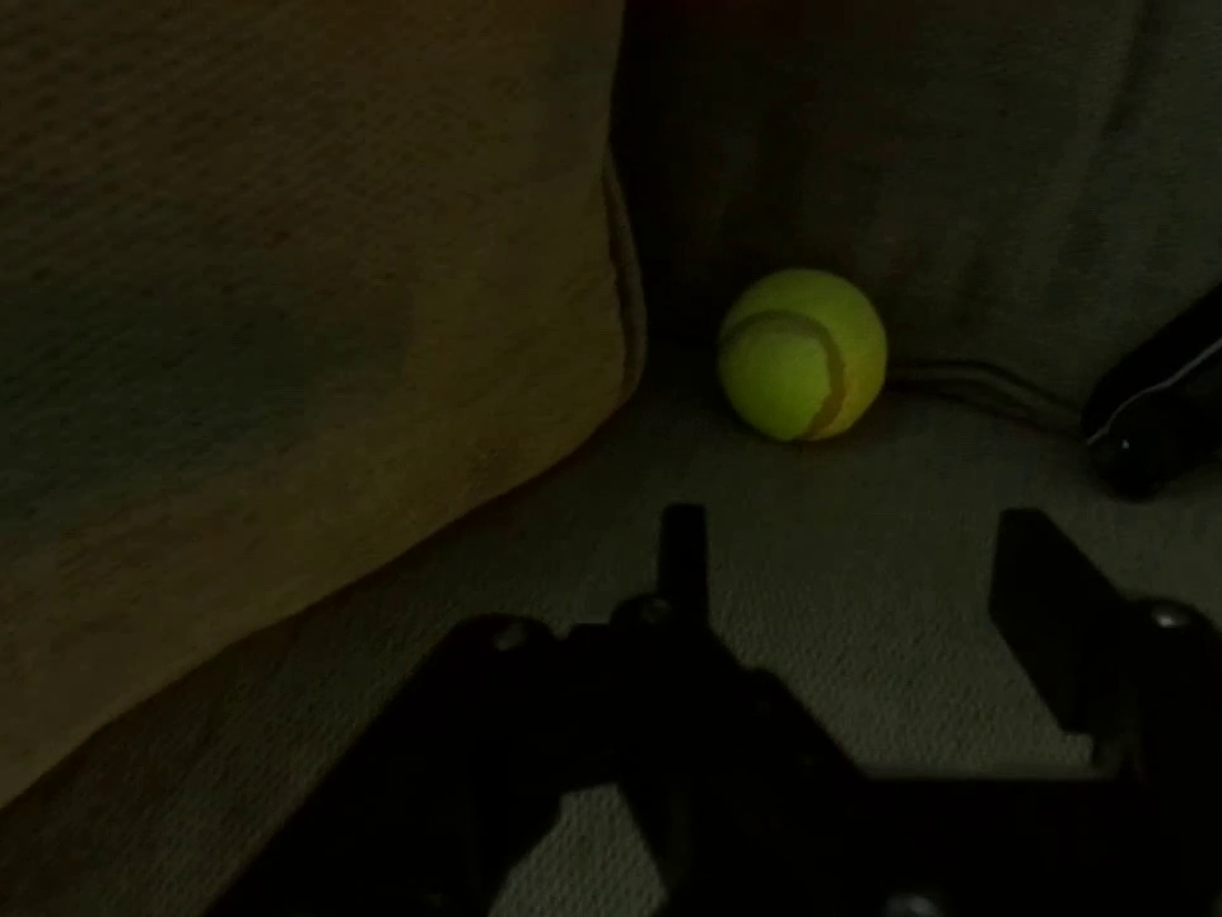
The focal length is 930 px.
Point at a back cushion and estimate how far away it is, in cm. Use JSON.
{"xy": [276, 320], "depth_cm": 18.5}
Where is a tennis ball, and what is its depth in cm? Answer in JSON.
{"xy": [803, 354], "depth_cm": 32.9}
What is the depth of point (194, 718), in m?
0.256
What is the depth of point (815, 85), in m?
0.328
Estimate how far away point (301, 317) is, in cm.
19.0
